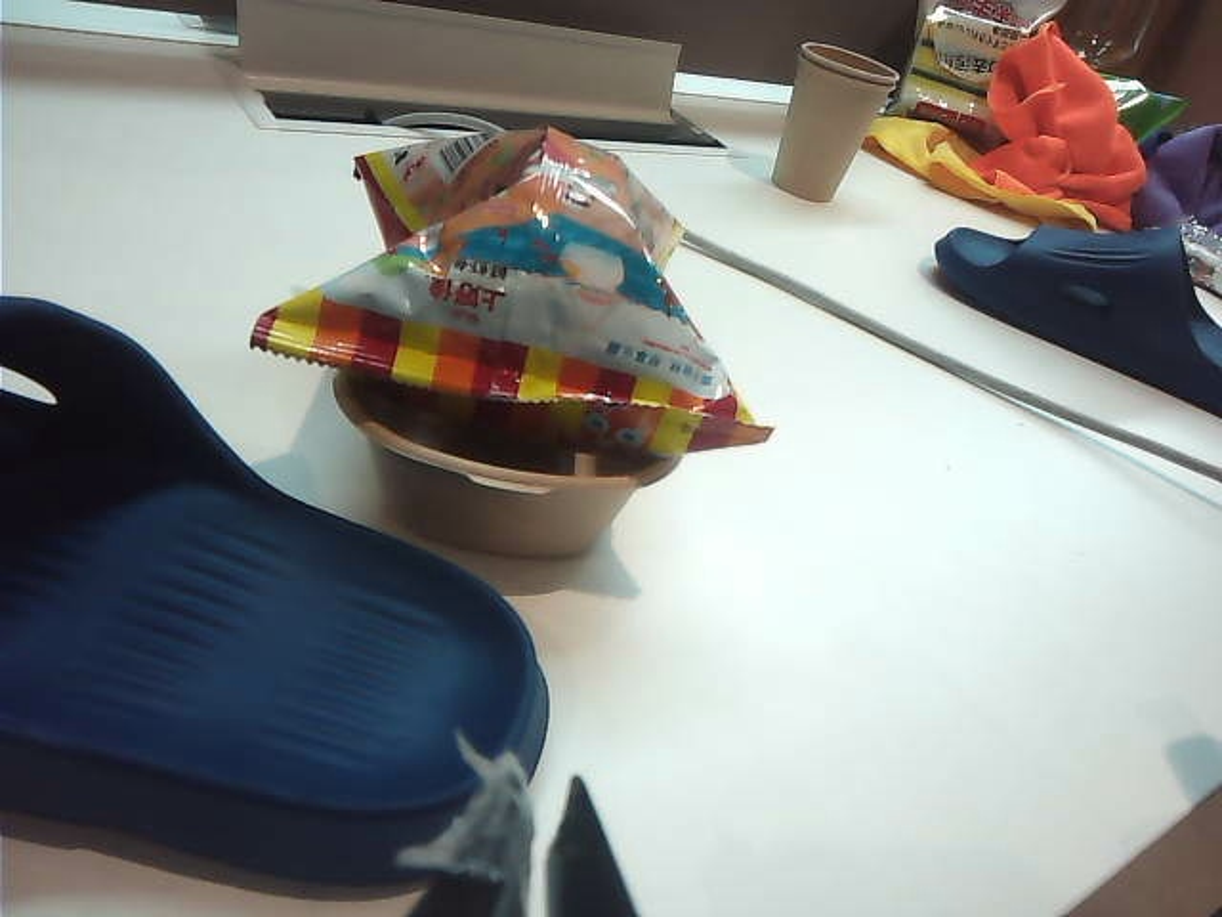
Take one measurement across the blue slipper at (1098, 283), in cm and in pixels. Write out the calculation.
Real span ≈ 8.1 cm
Edge pixels: (1070, 349), (1120, 233)
Span in the image = √((1120 − 1070)² + (349 − 233)²) = 126 px
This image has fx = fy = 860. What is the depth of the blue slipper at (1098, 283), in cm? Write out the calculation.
Depth = focal length × real span ÷ span in the image = 860 × 8.1 ÷ 126 = 55.3 cm
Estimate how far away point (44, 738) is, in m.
0.177
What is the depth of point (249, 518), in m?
0.242
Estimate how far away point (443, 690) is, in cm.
22.0
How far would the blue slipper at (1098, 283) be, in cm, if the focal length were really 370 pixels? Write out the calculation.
Depth = focal length × real span ÷ span in the image = 370 × 8.1 ÷ 126 = 23.8 cm
